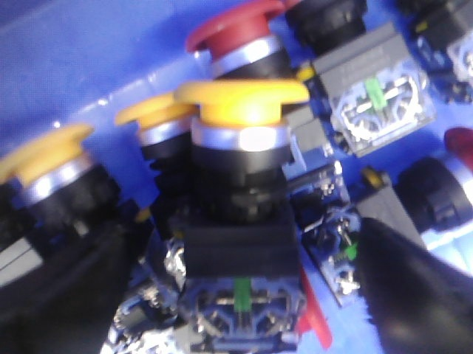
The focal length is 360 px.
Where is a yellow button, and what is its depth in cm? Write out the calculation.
Location: (230, 102)
Opposite edges: (241, 80), (241, 126)
Size in the image = 126 − 80 = 46 px
True size ≈ 1.2 cm
Depth = focal length × true size ÷ size in the image = 360 × 1.2 ÷ 46 = 9.4 cm
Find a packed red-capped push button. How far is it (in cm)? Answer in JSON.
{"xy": [240, 25], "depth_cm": 12.0}
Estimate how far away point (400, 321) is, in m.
0.09
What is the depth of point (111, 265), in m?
0.10
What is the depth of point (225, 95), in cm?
9.0
